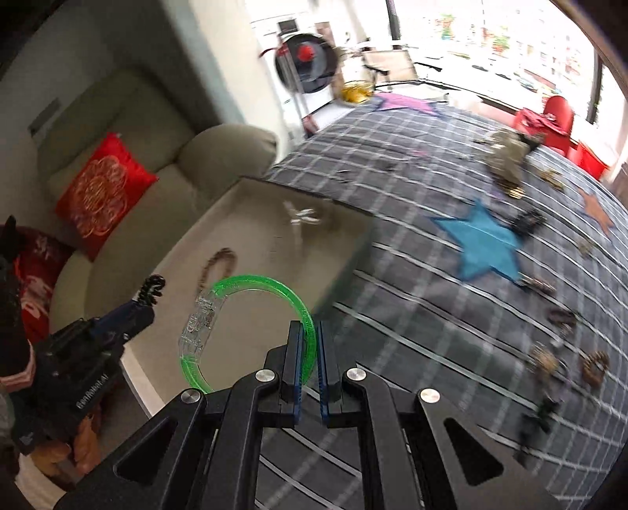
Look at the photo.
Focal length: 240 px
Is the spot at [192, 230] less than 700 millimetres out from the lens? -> Yes
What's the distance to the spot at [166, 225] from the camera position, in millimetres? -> Approx. 519 millimetres
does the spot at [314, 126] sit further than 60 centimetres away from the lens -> Yes
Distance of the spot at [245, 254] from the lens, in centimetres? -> Approx. 27.1 centimetres
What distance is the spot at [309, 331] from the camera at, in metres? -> Approx. 0.117 metres
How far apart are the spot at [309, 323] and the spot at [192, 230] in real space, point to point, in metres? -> Approx. 0.241 metres
